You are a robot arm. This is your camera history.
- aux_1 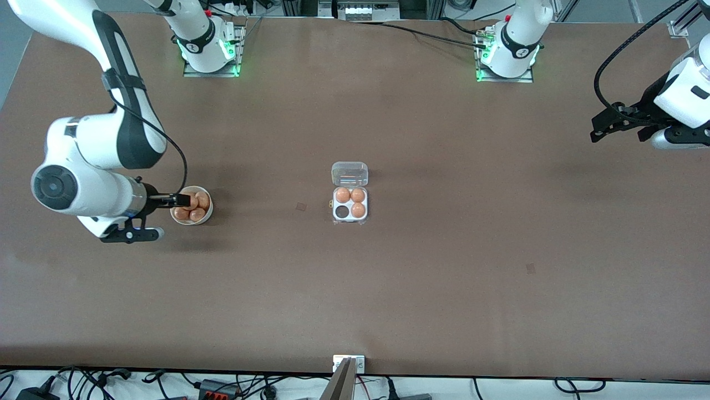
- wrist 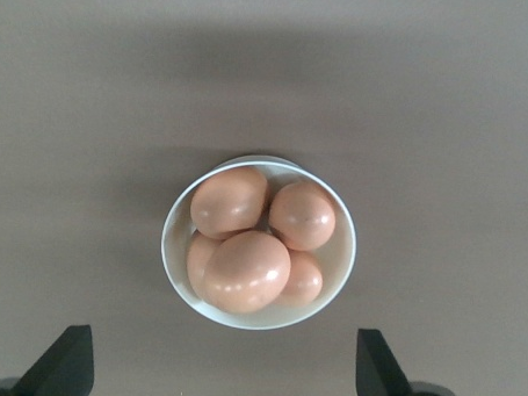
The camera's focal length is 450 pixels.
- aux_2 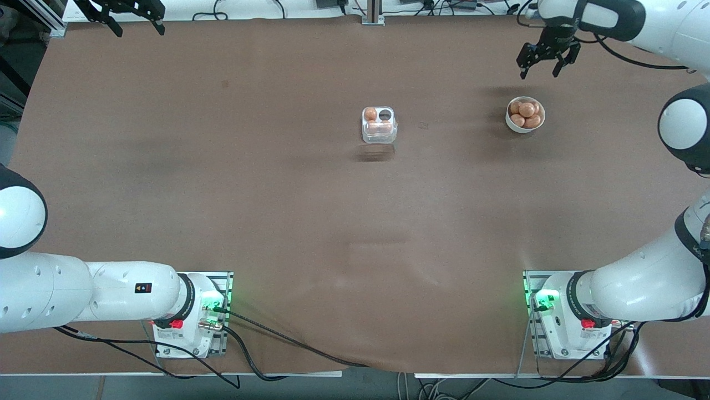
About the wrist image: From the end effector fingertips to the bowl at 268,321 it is 0.140 meters.
